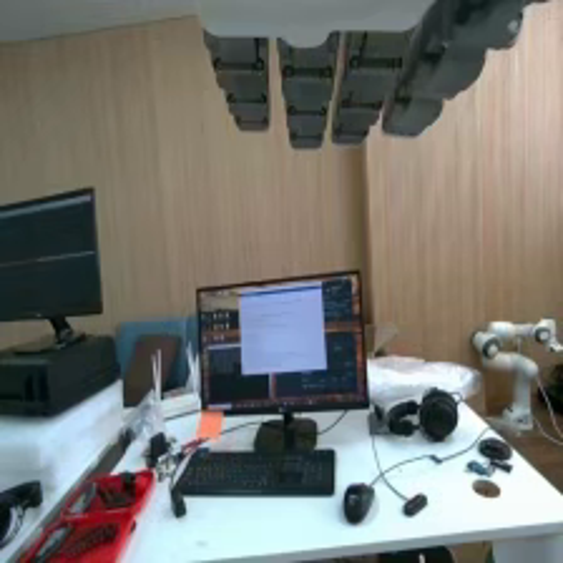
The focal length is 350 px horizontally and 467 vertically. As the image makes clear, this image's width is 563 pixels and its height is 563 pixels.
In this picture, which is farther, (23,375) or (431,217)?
(431,217)

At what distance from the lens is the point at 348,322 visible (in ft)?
3.485

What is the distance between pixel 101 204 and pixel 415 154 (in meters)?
2.421

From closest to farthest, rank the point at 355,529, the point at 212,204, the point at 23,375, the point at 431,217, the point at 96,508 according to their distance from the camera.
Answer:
1. the point at 355,529
2. the point at 96,508
3. the point at 23,375
4. the point at 431,217
5. the point at 212,204

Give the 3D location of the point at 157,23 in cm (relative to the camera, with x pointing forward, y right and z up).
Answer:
(266.3, -99.8, 150.8)

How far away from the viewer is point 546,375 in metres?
2.678

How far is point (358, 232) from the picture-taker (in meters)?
2.708

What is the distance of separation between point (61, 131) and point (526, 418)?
3.844 m

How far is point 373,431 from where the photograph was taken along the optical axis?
1.094m

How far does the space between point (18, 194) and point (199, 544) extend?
2.941 meters

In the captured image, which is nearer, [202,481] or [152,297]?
[202,481]

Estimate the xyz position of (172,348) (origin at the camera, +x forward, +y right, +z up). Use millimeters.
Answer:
(2322, -762, -345)

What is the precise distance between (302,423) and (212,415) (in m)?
0.300

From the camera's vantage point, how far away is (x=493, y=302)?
8.534 ft

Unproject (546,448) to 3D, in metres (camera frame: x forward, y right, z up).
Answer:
(2.263, 1.733, -0.841)

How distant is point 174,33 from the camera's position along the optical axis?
266.3 cm

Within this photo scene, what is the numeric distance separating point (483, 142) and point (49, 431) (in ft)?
9.465

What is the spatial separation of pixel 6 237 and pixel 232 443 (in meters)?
0.980

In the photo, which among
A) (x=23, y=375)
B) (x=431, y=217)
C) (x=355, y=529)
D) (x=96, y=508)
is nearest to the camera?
(x=355, y=529)

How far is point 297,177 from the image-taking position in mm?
2698

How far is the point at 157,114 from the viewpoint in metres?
2.698

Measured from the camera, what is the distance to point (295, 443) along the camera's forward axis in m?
1.055

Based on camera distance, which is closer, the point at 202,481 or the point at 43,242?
the point at 202,481
